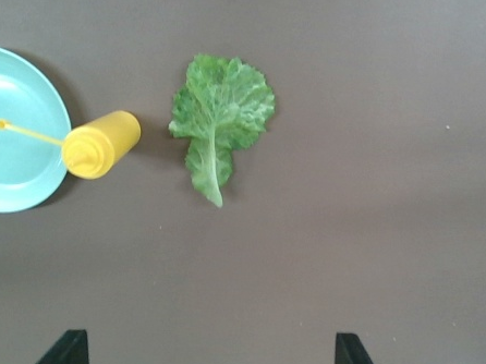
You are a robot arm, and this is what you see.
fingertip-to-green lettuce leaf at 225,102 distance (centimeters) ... 36.4
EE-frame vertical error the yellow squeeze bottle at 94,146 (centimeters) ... 7.3 up
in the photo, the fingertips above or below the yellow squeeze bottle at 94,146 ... below
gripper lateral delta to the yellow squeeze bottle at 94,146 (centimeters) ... 11.9 to the left
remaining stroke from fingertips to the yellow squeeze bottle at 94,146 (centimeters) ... 22.0
